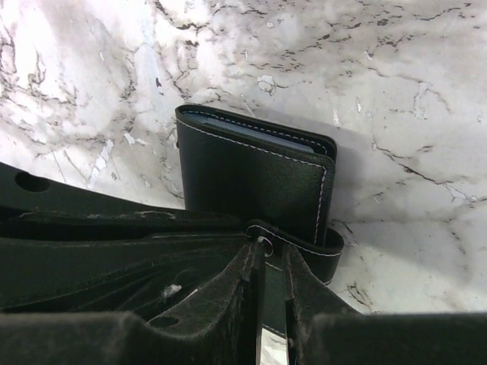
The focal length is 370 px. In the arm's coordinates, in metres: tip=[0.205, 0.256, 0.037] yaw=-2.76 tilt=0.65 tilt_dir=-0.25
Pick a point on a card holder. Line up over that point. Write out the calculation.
Card holder: pixel (257, 164)
Spot straight below the gripper: (278, 245)
Error right in the picture ≈ -0.010 m
Error up in the picture ≈ 0.033 m
Picture right, in the arm's axes = (cos(yaw), sin(yaw)) = (cos(-2.76), sin(-2.76)) = (-0.928, -0.372)
Picture up, in the arm's axes = (-sin(yaw), cos(yaw)) = (0.372, -0.928)
Move = error right × picture right + error up × picture up = -0.010 × (-0.928, -0.372) + 0.033 × (0.372, -0.928) = (0.022, -0.027) m
Goal = tip + move = (0.205, 0.256) + (0.022, -0.027) = (0.227, 0.229) m
Length of the move = √(0.022² + (-0.027)²) = 0.035 m
Already lined up (within 0.02 m)? 0.035 ≥ 0.02, so no
